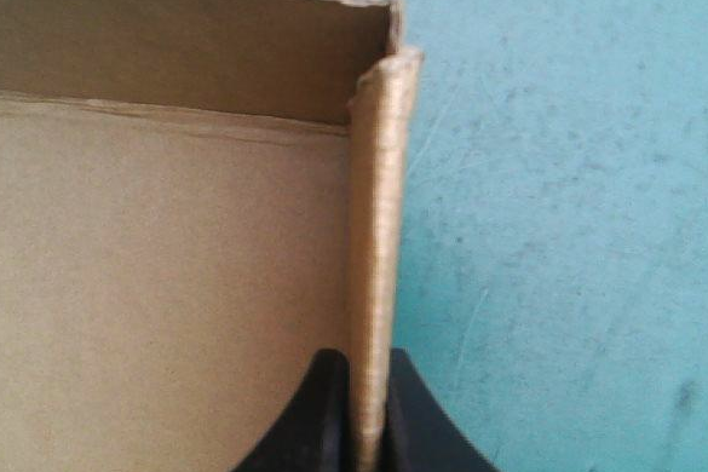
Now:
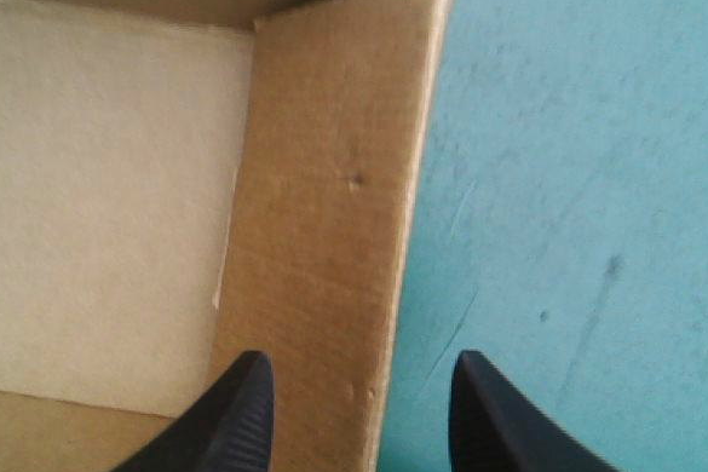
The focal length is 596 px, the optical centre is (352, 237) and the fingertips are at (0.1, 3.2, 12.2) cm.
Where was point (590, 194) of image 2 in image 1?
[648, 296]
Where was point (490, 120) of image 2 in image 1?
[503, 200]
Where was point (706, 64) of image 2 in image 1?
out of view
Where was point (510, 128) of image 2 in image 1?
[531, 210]
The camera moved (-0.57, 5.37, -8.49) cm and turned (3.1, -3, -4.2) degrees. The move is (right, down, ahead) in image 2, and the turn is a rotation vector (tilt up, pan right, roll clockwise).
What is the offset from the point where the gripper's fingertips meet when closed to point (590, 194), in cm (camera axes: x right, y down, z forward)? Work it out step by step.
Same point in image 1: (648, 296)
Lens distortion: small
Corrected for the turn = (648, 296) rotated by (-3.1, 3, 4.2) degrees = (684, 354)
Shift in y = 354 - 194 = 160 px
Pixels from centre = 354 - 237 = 117 px
Depth = (focal length × move down - pixels from centre × move ahead) / shift = (596 × 5.37 - 117 × (-8.49)) / 160 = (3200.52 - (-993.33)) / 160 = 4193.85 / 160 = 26.2 cm
Right of the camera = (x - centre x) × depth / focal length = (590 - 352) × 26.2 / 596 = 10.5 cm
Down from the camera = (y - centre y) × depth / focal length = (194 - 237) × 26.2 / 596 = -1.9 cm
From the fingertips = (right, down, depth) - fingertips = (10.5, -1.9, 26.2) - (0.1, 3.2, 12.2) = (10.4, -5.1, 14.0) cm
Would the fingertips close on that exact spot? no
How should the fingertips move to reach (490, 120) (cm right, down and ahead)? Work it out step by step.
Same point in image 1: (503, 200)
Lens distortion: small
Corrected for the turn = (503, 200) rotated by (-3.1, 3, 4.2) degrees = (538, 244)
Shift in y = 244 - 120 = 124 px
Pixels from centre = 244 - 237 = 7 px
Depth = (focal length × move down - pixels from centre × move ahead) / shift = (596 × 5.37 - 7 × (-8.49)) / 124 = (3200.52 - (-59.43)) / 124 = 3259.95 / 124 = 26.3 cm
Right of the camera = (x - centre x) × depth / focal length = (490 - 352) × 26.3 / 596 = 6.1 cm
Down from the camera = (y - centre y) × depth / focal length = (120 - 237) × 26.3 / 596 = -5.2 cm
From the fingertips = (right, down, depth) - fingertips = (6.1, -5.2, 26.3) - (0.1, 3.2, 12.2) = (6.0, -8.4, 14.1) cm
Would the fingertips close on that exact spot? no
